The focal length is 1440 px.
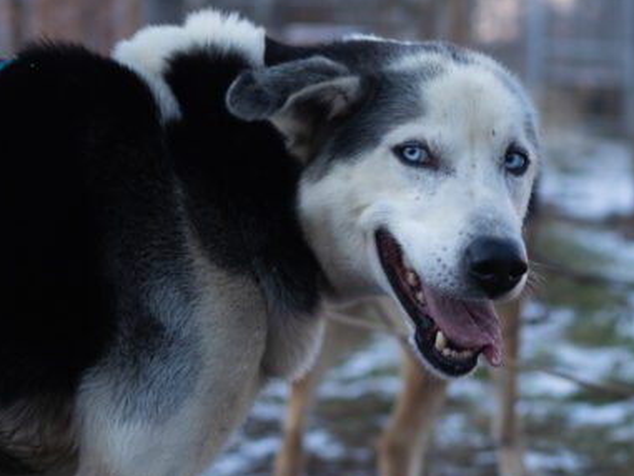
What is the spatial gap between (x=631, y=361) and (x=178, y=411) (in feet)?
15.9

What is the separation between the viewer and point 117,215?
2.46m

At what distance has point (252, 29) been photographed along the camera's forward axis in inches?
109

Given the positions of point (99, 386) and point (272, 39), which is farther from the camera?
point (272, 39)

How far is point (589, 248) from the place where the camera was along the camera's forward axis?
9.69 metres

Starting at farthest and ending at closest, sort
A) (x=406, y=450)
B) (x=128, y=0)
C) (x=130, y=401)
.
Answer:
1. (x=128, y=0)
2. (x=406, y=450)
3. (x=130, y=401)

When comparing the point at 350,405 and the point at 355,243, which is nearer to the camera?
the point at 355,243

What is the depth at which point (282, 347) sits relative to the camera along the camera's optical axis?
2.63 metres

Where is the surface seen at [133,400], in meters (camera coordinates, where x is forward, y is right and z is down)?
(2.42, -0.29, 0.26)

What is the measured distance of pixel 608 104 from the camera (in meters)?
17.5

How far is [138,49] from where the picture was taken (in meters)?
2.69

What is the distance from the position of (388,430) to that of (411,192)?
8.46 feet

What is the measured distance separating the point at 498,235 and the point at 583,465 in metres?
3.52

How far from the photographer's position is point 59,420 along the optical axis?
2.47 meters

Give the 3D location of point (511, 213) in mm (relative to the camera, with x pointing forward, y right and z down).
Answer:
(2442, 331, -40)

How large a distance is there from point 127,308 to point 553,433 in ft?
13.2

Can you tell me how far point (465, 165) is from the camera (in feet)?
8.16

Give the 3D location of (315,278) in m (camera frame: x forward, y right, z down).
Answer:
(2.66, 0.00, 0.07)

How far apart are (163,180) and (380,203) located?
37cm

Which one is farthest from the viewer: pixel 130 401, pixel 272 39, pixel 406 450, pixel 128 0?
pixel 128 0

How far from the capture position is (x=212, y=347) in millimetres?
2476

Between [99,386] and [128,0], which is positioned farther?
[128,0]

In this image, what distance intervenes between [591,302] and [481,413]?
1664 millimetres
